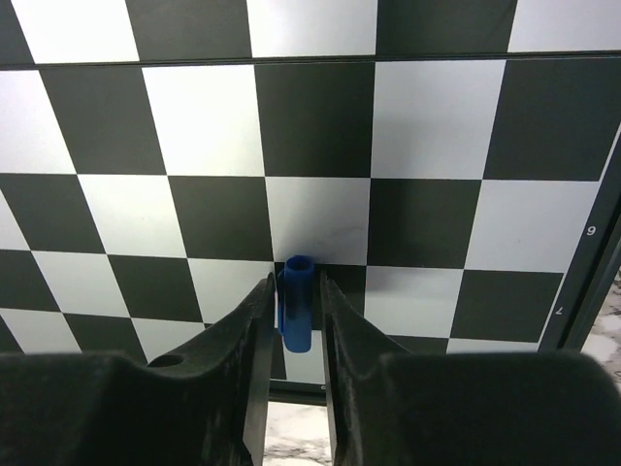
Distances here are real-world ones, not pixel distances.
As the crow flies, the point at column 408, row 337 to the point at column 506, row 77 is 4 inches.
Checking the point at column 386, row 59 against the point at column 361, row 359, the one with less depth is the point at column 361, row 359.
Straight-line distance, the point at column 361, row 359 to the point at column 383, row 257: 3 inches.
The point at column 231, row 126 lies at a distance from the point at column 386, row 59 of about 2 inches.
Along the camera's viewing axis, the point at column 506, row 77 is 4 inches out.
